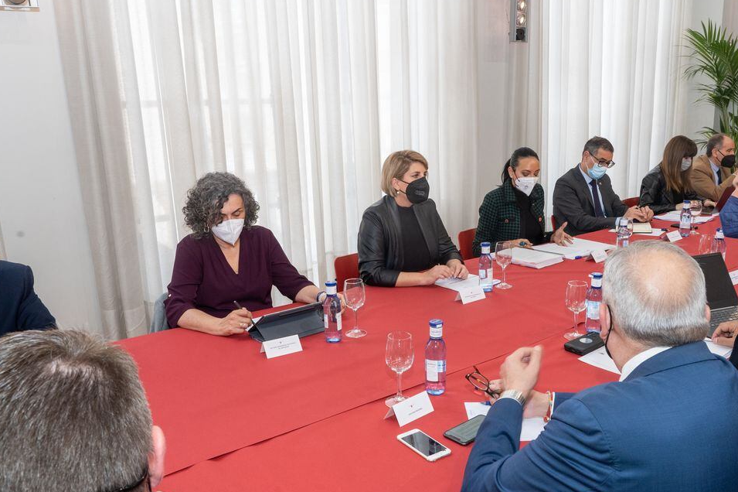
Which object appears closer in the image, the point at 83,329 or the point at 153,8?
the point at 83,329

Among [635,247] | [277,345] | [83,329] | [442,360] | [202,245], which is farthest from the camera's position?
[202,245]

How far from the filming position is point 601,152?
15.4ft

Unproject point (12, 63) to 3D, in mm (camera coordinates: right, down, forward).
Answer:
(-2167, -1108, 3831)

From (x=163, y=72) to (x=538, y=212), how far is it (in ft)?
9.34

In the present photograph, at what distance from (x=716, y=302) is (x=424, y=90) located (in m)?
3.59

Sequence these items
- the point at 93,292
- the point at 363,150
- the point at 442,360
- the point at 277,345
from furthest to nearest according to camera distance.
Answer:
the point at 363,150 → the point at 93,292 → the point at 277,345 → the point at 442,360

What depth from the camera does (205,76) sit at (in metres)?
4.42

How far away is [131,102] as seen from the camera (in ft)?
13.7

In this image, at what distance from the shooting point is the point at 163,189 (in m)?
4.43

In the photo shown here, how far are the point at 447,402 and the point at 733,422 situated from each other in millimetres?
862

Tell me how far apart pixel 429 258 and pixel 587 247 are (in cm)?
107

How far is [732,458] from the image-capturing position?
1206mm

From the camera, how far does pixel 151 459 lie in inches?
37.1

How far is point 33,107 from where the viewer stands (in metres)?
3.92

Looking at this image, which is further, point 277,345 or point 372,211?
point 372,211

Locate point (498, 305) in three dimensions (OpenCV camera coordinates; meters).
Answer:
(0.62, 0.29, 2.83)

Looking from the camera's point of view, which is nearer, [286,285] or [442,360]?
[442,360]

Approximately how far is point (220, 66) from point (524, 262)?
2.66m

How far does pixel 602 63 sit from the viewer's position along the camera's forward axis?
700cm

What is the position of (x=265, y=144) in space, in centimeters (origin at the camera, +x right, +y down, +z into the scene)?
(-80, -79, 478)

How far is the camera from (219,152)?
4528 millimetres

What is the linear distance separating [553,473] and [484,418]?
1.37 feet
